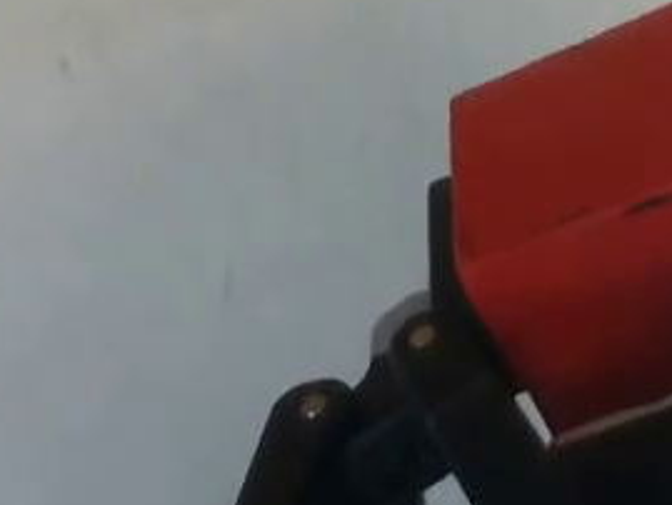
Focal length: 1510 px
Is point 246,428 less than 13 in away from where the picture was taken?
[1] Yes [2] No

[2]

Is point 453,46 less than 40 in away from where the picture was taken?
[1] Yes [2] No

[1]

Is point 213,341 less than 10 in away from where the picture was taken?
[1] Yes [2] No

[2]

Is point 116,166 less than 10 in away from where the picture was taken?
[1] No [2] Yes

[1]

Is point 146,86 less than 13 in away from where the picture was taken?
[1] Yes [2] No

[2]

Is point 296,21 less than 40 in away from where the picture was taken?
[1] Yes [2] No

[1]

